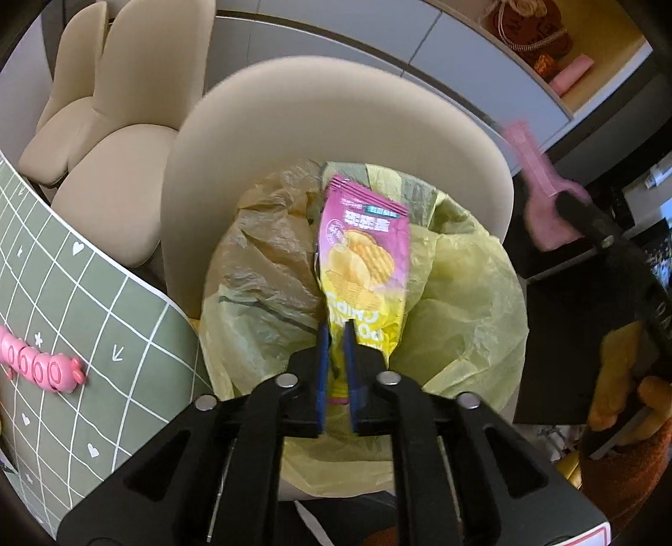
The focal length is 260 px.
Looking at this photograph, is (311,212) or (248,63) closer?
(311,212)

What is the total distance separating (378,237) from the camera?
15.7cm

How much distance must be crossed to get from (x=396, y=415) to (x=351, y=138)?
0.189 meters

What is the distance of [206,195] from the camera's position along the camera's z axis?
0.178 metres

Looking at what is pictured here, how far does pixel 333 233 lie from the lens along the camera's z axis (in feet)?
0.486

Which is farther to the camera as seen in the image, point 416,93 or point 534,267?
point 534,267

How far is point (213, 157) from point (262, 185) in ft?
0.170

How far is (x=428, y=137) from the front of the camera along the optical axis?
19.2cm

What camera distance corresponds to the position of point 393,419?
0.064 metres

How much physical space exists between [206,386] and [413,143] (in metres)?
0.265

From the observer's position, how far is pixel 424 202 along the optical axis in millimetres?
215

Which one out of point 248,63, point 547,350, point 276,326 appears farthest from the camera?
point 547,350

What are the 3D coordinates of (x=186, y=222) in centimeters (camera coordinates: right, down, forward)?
(-12.5, -3.8, 19.1)

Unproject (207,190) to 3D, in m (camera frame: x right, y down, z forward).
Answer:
(-0.097, -0.060, 0.175)

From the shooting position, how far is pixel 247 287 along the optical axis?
0.389 ft

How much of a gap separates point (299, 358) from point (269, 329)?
0.032 m

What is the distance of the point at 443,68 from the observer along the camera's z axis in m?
0.428
